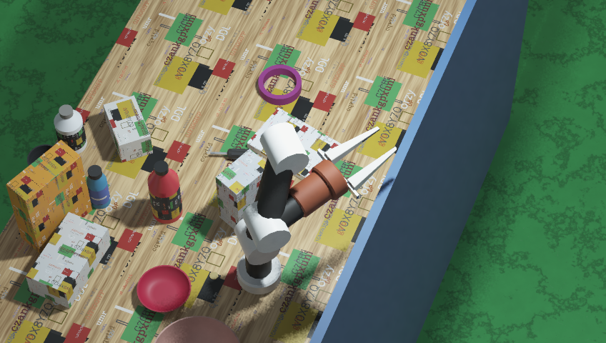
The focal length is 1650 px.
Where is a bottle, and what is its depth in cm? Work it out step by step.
Location: (164, 194)
Edge pixels: (149, 194), (179, 189)
Span in pixels = sqrt((179 - 149)^2 + (194 - 189)^2) = 30 px
Actual span: about 6.4 cm
Distance = focal length * actual span / span in pixels = 1650 * 6.4 / 30 = 352.0 cm
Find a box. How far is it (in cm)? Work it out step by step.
Location: (128, 128)
Edge pixels: (117, 100), (139, 157)
Span in pixels = sqrt((139 - 117)^2 + (157 - 100)^2) = 61 px
Actual span: about 13.6 cm
Distance = focal length * actual span / span in pixels = 1650 * 13.6 / 61 = 367.9 cm
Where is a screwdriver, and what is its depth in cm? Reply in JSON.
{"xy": [231, 153], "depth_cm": 362.8}
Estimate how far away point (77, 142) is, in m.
3.627
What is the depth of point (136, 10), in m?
3.887
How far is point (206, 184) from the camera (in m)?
3.611
